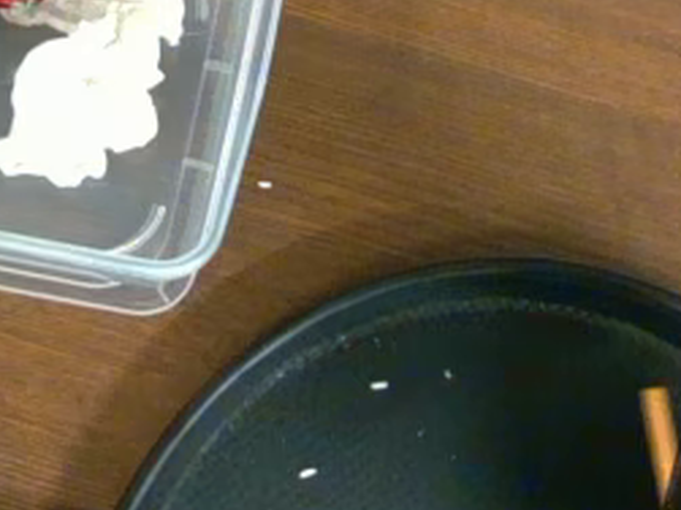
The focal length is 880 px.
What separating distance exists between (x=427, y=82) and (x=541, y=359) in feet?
0.447

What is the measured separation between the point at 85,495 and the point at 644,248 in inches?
10.71

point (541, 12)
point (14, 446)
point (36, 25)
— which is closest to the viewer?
point (14, 446)

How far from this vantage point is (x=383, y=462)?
37.5 centimetres

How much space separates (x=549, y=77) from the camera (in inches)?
17.17

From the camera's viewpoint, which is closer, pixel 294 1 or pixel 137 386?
pixel 137 386

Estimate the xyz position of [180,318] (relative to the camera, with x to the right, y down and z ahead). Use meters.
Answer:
(-0.068, 0.027, 0.372)

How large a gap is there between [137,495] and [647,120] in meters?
0.295

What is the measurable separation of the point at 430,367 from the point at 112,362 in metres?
0.134

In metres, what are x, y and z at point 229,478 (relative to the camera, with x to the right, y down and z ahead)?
(-0.045, 0.089, 0.359)

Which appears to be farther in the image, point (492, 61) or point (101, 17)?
point (492, 61)

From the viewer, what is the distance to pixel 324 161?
40.1 centimetres

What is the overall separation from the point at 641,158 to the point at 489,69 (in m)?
0.084

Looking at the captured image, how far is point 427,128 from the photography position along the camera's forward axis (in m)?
0.415

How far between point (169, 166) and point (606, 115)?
214 millimetres

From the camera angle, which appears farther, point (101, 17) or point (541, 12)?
point (541, 12)

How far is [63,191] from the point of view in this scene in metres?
0.366

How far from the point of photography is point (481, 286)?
39.2cm

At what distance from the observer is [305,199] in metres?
0.395

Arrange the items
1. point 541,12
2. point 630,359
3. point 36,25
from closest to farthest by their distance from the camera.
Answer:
point 36,25
point 630,359
point 541,12

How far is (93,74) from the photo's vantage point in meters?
0.349

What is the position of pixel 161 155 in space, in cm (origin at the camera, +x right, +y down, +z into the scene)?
(-7.9, -4.3, 37.9)

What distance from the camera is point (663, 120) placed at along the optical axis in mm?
445
